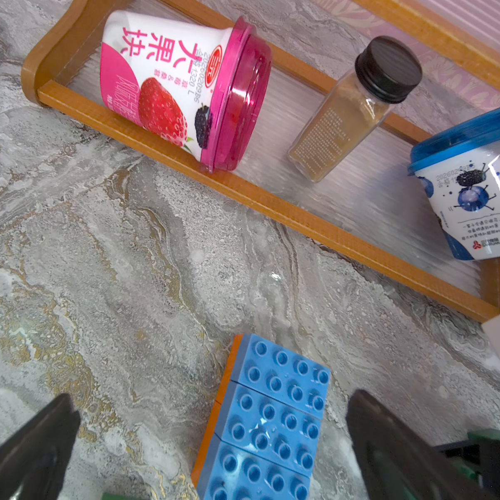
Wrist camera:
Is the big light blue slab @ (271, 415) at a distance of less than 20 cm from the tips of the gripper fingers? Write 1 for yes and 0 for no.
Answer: 1
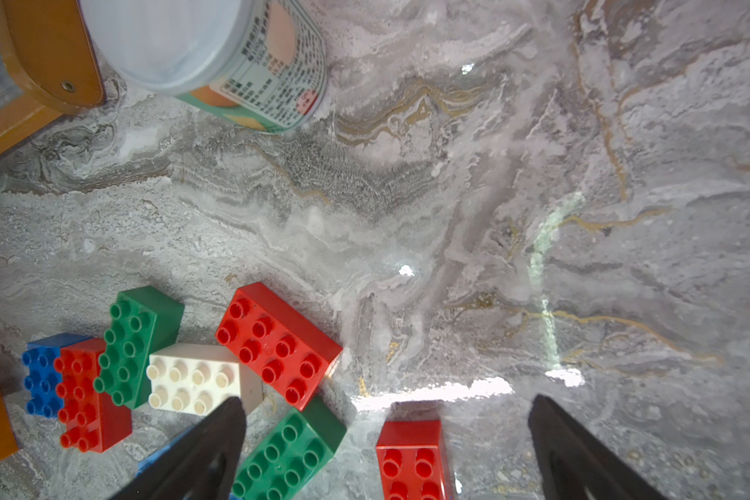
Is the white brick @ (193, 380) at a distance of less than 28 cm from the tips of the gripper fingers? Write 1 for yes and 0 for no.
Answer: 1
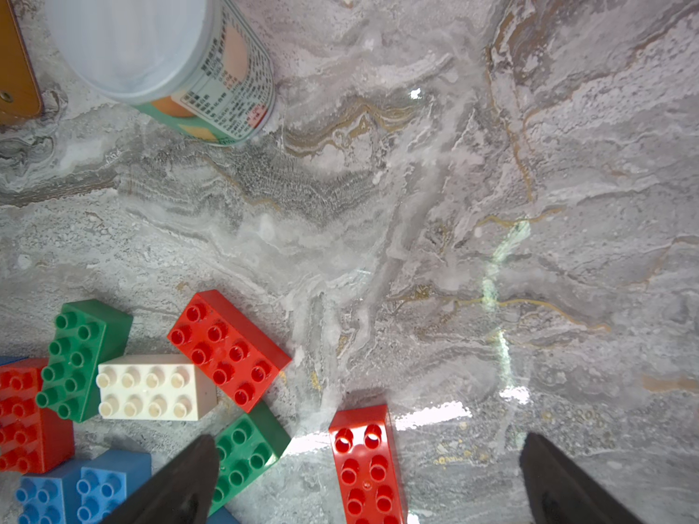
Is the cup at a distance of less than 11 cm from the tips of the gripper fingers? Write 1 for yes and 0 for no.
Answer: 0
